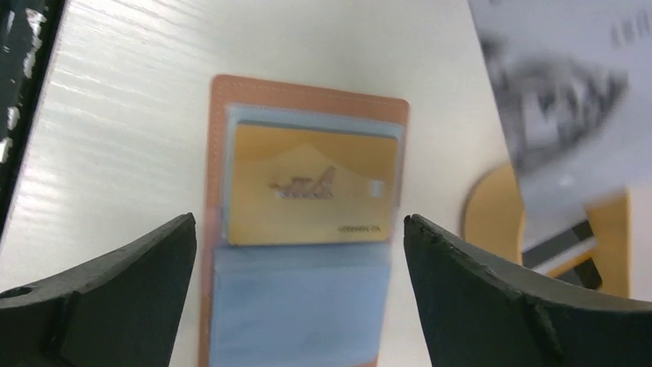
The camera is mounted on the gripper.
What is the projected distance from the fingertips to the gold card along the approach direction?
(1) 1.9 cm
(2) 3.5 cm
2
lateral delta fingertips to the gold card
0.7 cm right.
